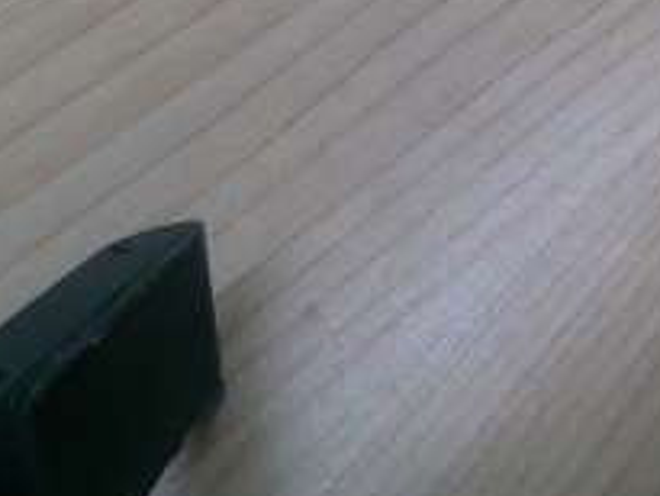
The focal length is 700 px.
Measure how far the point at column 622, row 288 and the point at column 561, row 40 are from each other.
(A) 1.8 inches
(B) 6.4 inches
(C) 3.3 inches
(A) 1.8 inches

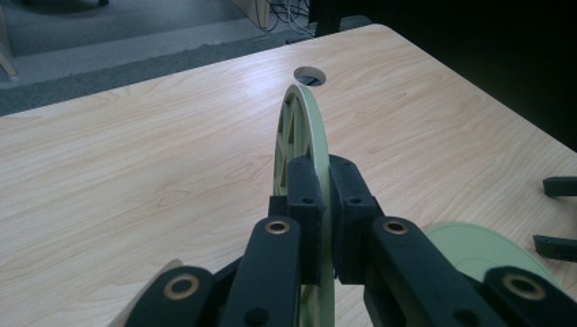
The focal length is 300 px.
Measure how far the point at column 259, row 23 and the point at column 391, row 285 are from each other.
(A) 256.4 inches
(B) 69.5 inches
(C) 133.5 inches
(B) 69.5 inches

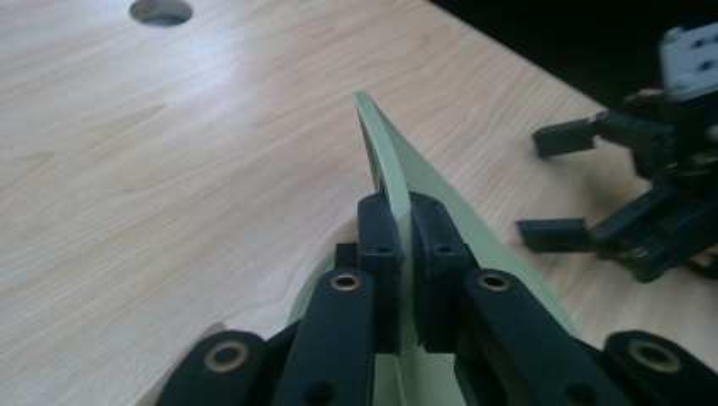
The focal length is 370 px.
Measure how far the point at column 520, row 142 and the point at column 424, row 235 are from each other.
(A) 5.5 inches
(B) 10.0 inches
(B) 10.0 inches

